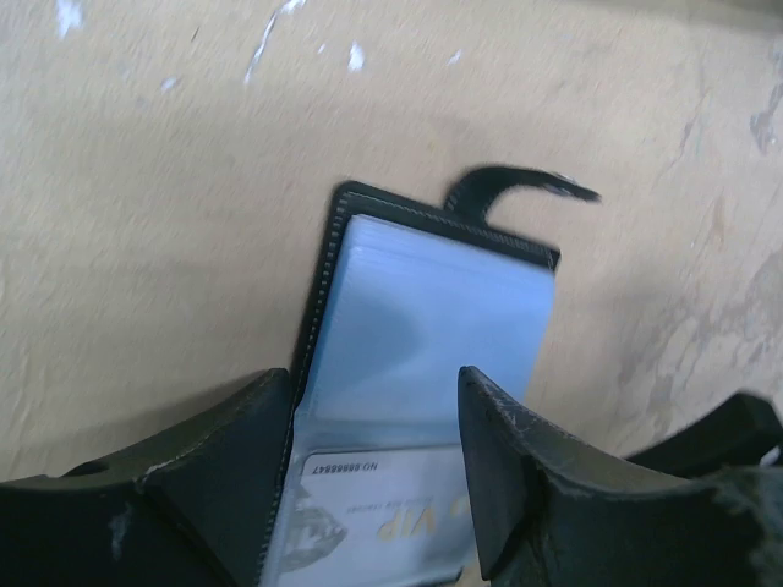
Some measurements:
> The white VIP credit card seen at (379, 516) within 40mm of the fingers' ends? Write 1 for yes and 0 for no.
0
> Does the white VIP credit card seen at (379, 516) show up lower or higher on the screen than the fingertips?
lower
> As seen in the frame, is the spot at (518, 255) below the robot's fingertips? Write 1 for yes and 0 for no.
0
